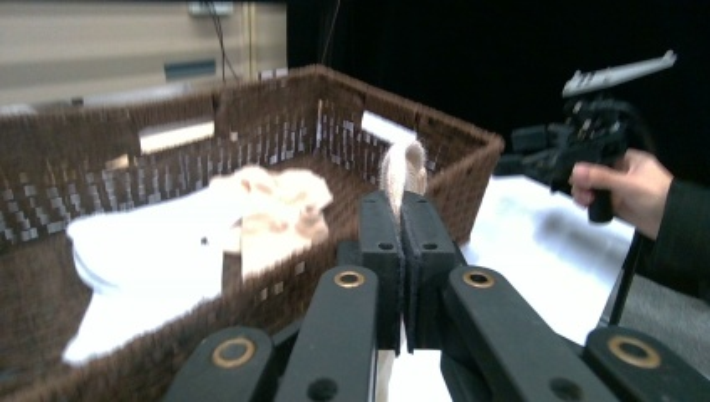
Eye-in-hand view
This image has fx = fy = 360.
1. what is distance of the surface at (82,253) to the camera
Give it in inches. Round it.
Approx. 11 in
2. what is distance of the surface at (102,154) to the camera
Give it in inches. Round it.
Approx. 13 in
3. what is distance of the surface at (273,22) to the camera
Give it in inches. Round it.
Approx. 65 in
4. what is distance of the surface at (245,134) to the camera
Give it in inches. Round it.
Approx. 17 in
